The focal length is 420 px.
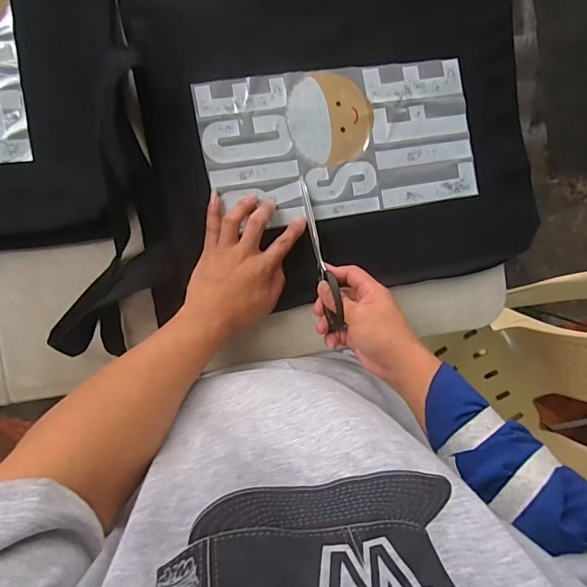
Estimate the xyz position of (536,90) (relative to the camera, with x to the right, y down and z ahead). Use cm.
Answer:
(83.8, -69.9, 137.8)

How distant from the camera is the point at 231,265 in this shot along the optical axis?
0.456 metres

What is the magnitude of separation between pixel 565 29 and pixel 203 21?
4.873 ft

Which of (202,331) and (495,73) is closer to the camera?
(202,331)

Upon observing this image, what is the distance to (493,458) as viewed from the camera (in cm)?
34.1

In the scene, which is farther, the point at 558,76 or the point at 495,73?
the point at 558,76

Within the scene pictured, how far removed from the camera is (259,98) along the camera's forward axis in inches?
19.09

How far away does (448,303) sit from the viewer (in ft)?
1.784

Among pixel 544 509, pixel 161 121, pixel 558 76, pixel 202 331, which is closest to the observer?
pixel 544 509

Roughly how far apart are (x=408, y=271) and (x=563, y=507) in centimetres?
30.0

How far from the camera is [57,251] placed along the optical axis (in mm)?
475

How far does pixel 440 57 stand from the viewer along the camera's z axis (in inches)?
20.00

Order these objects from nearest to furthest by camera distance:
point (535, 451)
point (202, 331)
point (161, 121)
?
point (535, 451) < point (202, 331) < point (161, 121)

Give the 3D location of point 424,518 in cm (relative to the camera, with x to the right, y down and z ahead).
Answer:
(7.1, 12.0, 23.3)

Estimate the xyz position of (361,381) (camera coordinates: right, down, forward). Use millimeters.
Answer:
(78, 98, 486)

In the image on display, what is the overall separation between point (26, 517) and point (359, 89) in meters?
0.497

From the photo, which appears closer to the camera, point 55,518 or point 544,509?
point 55,518

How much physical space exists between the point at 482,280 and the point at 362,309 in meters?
0.213

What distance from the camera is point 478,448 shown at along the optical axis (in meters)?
0.350

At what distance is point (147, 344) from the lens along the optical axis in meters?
0.383

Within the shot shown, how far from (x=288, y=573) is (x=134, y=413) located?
15.8 centimetres

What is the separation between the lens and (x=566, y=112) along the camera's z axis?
4.626 ft

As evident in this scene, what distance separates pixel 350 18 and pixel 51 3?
33.4 centimetres
